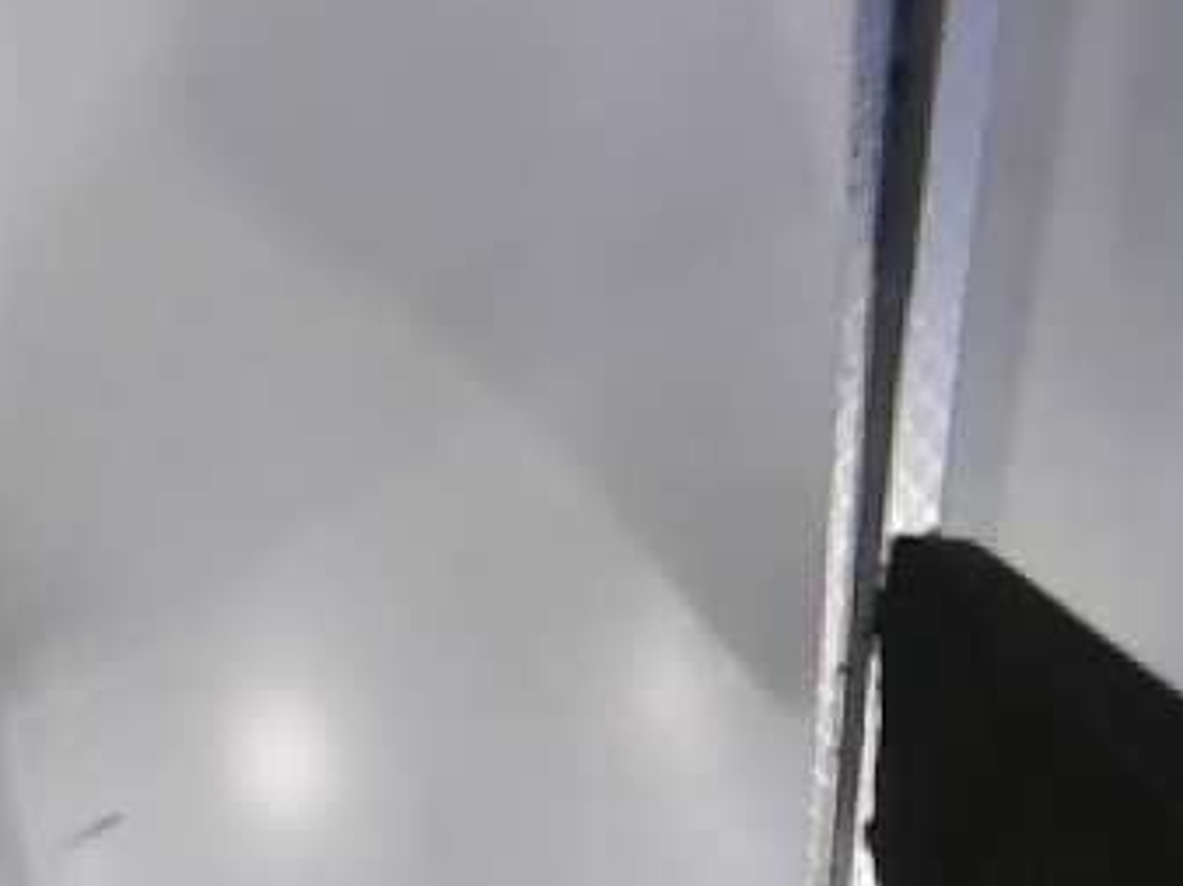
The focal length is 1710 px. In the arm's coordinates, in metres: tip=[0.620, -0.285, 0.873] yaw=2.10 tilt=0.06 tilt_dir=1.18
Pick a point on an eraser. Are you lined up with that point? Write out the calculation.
Eraser: at (383, 393)
Spot straight below the gripper: (363, 536)
Gap right in the picture ~ 0.002 m
Gap up in the picture ~ 0.013 m
Picture right, in the arm's axes = (cos(yaw), sin(yaw)) = (cos(2.10), sin(2.10)) = (-0.505, 0.863)
Picture up, in the arm's axes = (-sin(yaw), cos(yaw)) = (-0.863, -0.505)
Move = gap right * picture right + gap up * picture up = 0.002 * (-0.505, 0.863) + 0.013 * (-0.863, -0.505) = (-0.012, -0.005) m
Target = tip + move = (0.620, -0.285) + (-0.012, -0.005) = (0.608, -0.290) m
Distance to move = sqrt((-0.012)**2 + (-0.005)**2) = 0.013 m
Lined up (within 0.02 m)? 0.013 < 0.02, so yes
